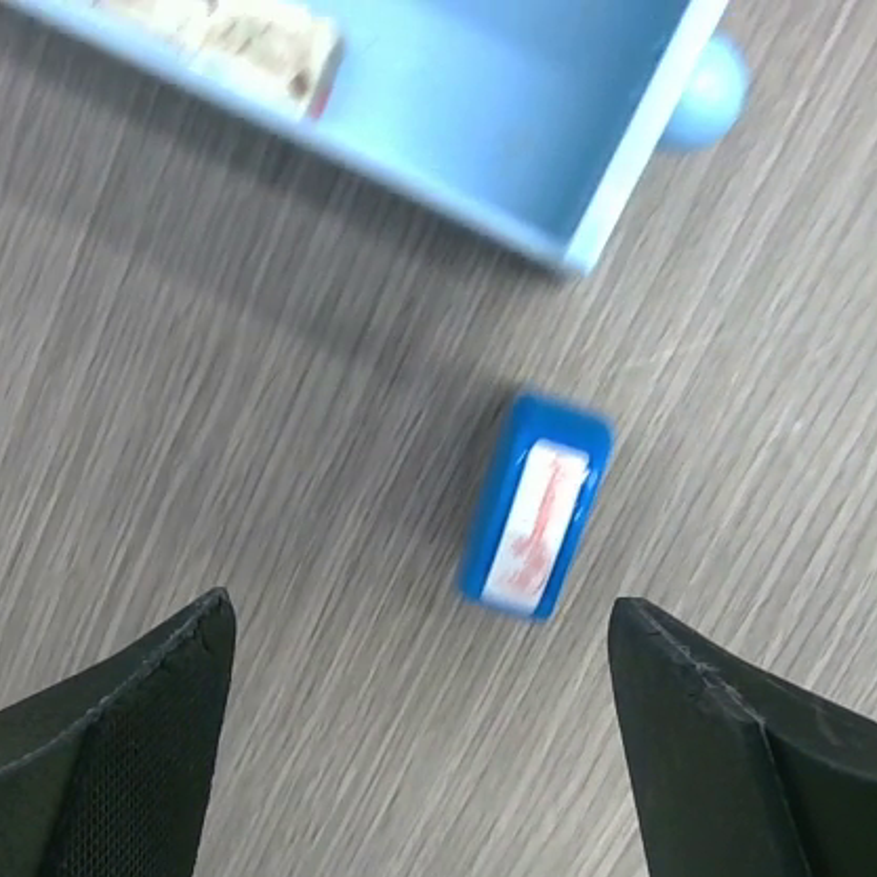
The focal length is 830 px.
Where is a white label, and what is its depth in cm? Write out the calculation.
Pixel: (556, 472)
Edge pixels: (509, 608), (562, 449)
Span in the image = sqrt((562 - 509)^2 + (608 - 449)^2) = 168 px
True span ≈ 3.0 cm
Distance = focal length * true span / span in the image = 830 * 3.0 / 168 = 14.8 cm
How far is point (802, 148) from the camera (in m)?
0.176
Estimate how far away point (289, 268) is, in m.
0.190
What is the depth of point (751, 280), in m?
0.182
